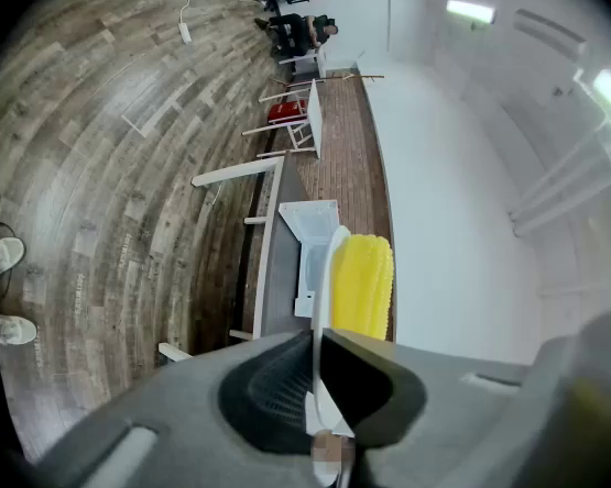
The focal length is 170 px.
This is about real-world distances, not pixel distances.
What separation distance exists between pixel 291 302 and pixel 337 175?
55.25 inches

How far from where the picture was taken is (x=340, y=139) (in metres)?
1.845

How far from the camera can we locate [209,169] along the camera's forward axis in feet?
3.956

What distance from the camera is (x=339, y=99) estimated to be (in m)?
2.141

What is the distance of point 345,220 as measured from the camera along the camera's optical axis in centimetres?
151.3

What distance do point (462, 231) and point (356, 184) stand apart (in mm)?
1098

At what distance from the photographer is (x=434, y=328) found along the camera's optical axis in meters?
0.934

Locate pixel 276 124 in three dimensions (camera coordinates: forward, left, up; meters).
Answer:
(1.458, 0.297, 1.185)

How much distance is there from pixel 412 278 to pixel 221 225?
1.612 metres

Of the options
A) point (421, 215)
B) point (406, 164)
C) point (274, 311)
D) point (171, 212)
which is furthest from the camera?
point (406, 164)

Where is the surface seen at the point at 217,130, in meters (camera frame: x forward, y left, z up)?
(1.218, 0.775, 0.993)

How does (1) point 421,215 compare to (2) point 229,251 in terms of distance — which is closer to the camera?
(1) point 421,215

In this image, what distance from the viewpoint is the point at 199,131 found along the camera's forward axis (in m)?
1.047

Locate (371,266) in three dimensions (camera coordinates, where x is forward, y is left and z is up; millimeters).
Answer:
(132, -56, -19)

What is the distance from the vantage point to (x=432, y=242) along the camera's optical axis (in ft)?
3.693

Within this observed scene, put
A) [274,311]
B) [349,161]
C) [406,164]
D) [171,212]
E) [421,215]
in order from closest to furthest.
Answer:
1. [274,311]
2. [171,212]
3. [421,215]
4. [406,164]
5. [349,161]

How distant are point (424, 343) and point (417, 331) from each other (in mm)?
112

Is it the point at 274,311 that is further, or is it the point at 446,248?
the point at 446,248

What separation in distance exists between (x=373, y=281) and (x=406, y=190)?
1544 millimetres

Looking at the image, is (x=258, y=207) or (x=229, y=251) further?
(x=258, y=207)

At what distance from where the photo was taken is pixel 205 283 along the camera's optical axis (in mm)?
1178

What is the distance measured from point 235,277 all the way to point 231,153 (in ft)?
3.907

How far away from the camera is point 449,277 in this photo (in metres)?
1.008
